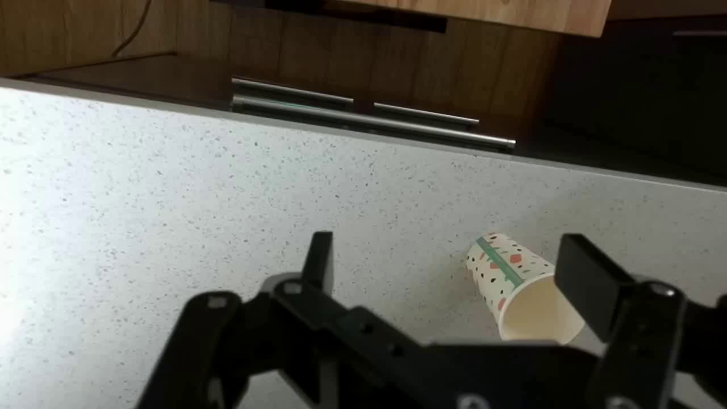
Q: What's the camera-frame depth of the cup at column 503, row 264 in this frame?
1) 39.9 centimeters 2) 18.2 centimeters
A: 1) 39.9 centimeters
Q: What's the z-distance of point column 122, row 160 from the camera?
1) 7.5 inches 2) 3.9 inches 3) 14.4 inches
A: 3) 14.4 inches
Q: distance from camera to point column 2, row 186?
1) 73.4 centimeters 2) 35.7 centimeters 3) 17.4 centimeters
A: 2) 35.7 centimeters
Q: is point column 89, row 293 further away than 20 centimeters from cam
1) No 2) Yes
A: 2) Yes
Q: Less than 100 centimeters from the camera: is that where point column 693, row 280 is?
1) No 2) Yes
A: 2) Yes
